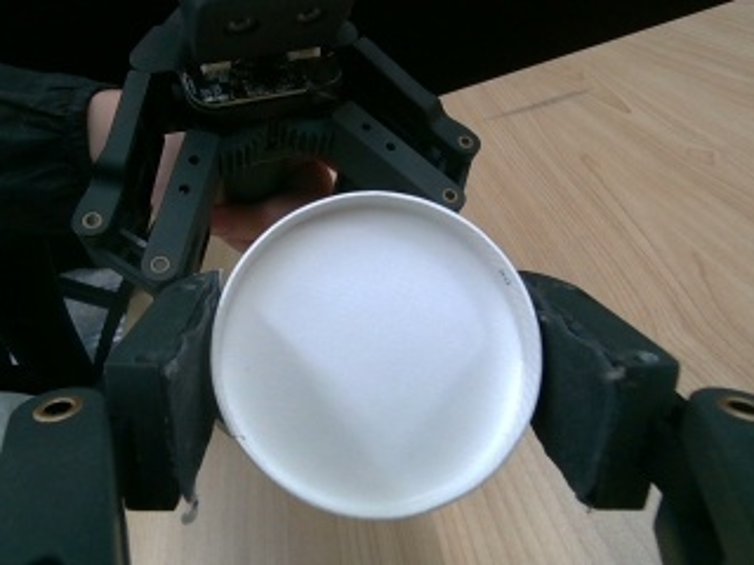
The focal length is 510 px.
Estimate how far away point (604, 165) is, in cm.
34.9
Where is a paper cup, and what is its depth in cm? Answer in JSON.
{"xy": [375, 347], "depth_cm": 8.2}
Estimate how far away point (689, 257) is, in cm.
27.3
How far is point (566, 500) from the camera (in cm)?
20.4
